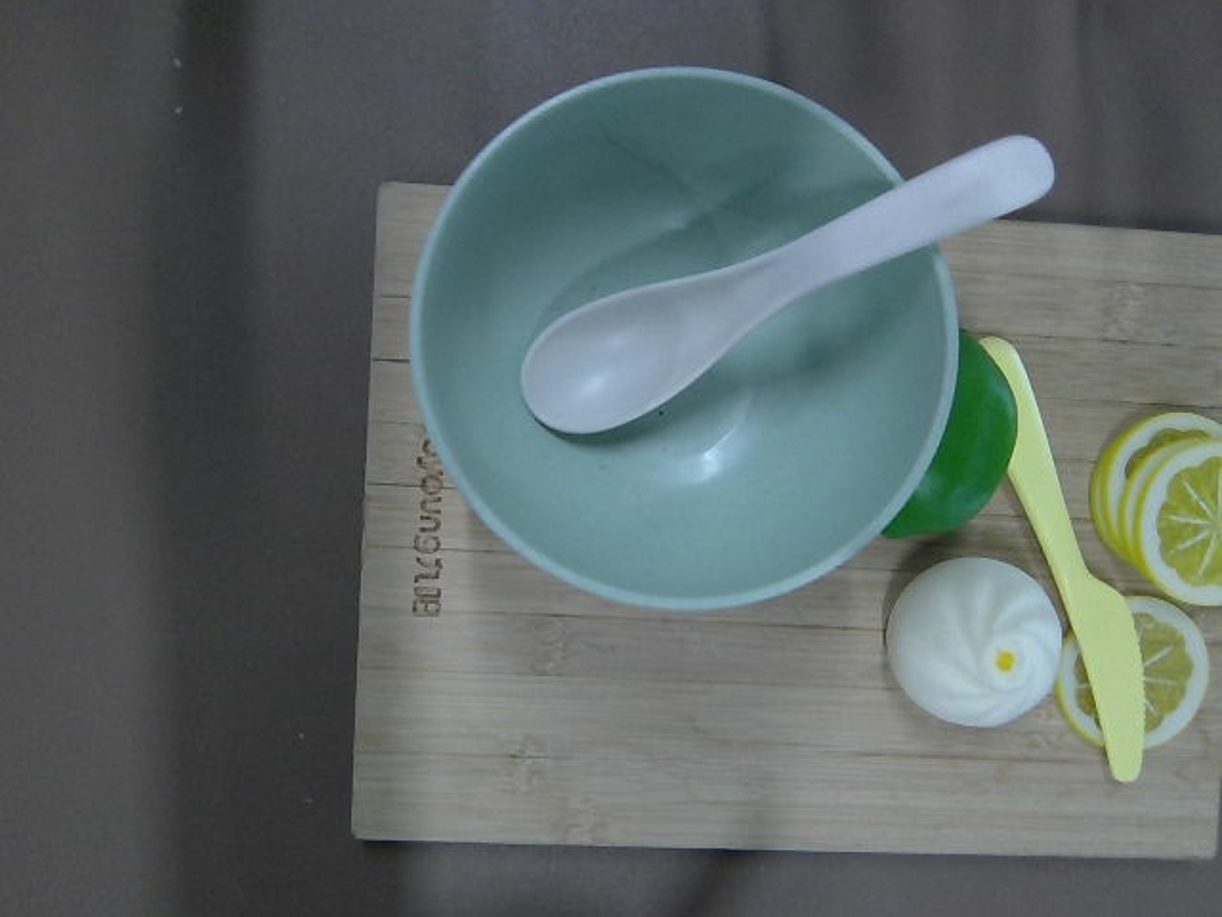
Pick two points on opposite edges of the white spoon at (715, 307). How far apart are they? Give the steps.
Real size ≈ 14.8 cm
Opposite edges: (527, 402), (1041, 145)
Apparent size = √((1041 − 527)² + (402 − 145)²) = 575 px
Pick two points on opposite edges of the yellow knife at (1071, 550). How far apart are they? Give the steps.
Real size ≈ 16.5 cm
Opposite edges: (998, 338), (1142, 751)
Apparent size = √((1142 − 998)² + (751 − 338)²) = 437 px
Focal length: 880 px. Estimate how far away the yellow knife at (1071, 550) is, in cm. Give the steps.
Depth = focal length × real size / apparent size = 880 × 16.5 / 437 = 33.2 cm
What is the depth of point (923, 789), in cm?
33.0
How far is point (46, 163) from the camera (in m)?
0.32
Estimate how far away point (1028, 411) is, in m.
0.32
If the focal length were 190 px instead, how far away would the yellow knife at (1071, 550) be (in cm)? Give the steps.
Depth = focal length × real size / apparent size = 190 × 16.5 / 437 = 7.2 cm
